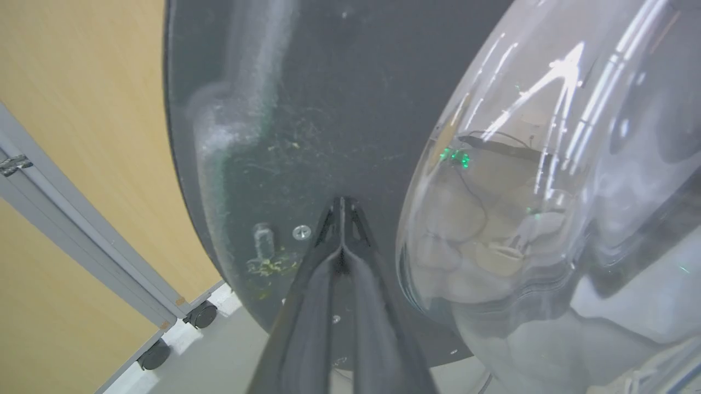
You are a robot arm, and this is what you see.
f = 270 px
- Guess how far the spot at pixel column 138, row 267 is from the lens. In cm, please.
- It's 54.2 cm away.
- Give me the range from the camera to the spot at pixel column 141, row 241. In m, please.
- Its depth is about 0.525 m.
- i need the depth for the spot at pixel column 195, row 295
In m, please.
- 0.673 m or so.
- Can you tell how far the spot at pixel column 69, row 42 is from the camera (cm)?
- Roughly 35.1 cm from the viewpoint.
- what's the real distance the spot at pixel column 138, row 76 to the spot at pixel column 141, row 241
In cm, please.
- About 31.7 cm.
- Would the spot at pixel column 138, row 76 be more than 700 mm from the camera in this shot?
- No.
